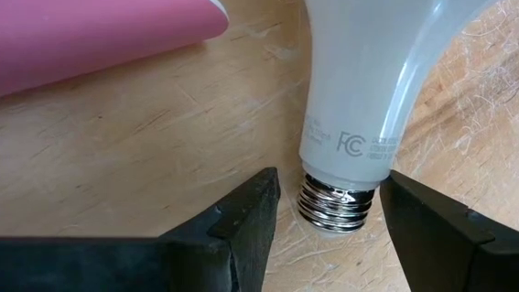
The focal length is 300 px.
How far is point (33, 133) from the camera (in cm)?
7.6
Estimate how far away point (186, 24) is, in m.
0.074
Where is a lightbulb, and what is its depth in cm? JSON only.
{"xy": [391, 8], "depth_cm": 7.9}
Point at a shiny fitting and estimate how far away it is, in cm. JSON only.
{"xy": [333, 208], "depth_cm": 9.7}
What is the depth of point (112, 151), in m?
0.084
